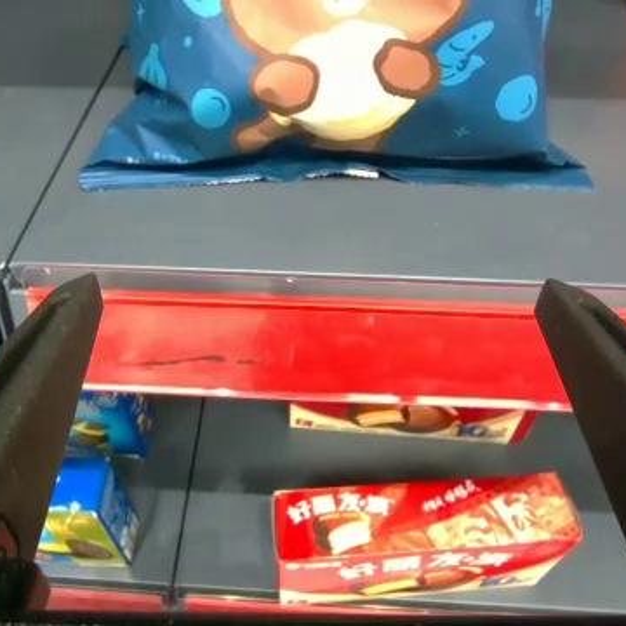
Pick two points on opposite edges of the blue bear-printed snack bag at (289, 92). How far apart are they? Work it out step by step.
Actual size ≈ 15.9 cm
Endpoints: (135, 94), (544, 91)
Size in pixels = √((544 − 135)² + (94 − 91)²) = 409 px
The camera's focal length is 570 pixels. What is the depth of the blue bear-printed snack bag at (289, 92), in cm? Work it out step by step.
Distance from the camera = focal length × actual size ÷ size in pixels = 570 × 15.9 ÷ 409 = 22.2 cm
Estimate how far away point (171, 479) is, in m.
0.548
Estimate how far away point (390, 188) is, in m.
0.242
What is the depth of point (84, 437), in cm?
54.1
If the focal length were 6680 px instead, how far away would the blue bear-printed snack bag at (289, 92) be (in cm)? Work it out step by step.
Distance from the camera = focal length × actual size ÷ size in pixels = 6680 × 15.9 ÷ 409 = 259.7 cm
